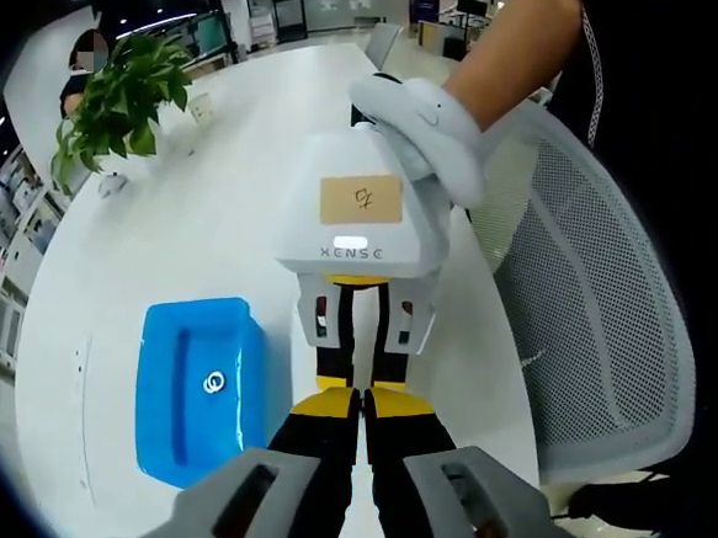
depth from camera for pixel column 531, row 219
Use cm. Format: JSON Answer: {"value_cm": 26.1}
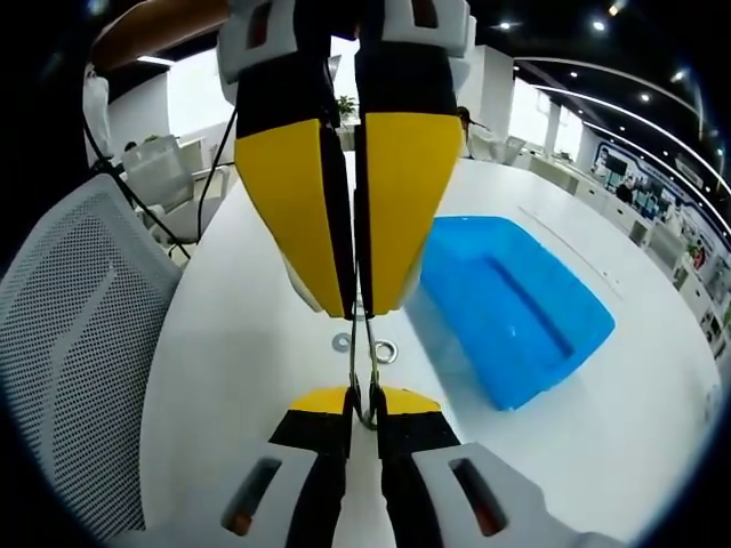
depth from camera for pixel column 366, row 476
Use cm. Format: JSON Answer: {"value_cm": 9.6}
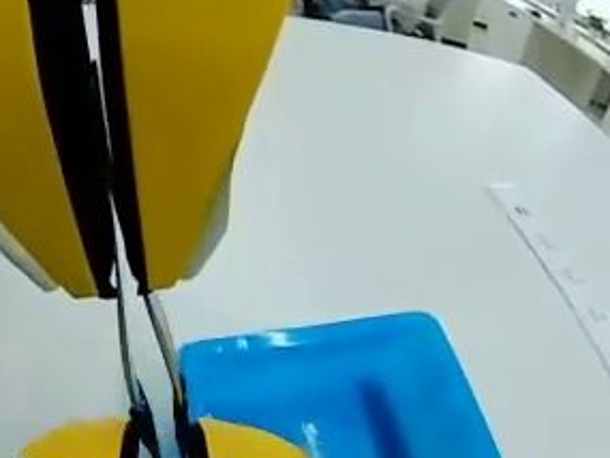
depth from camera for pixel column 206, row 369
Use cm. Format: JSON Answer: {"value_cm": 16.0}
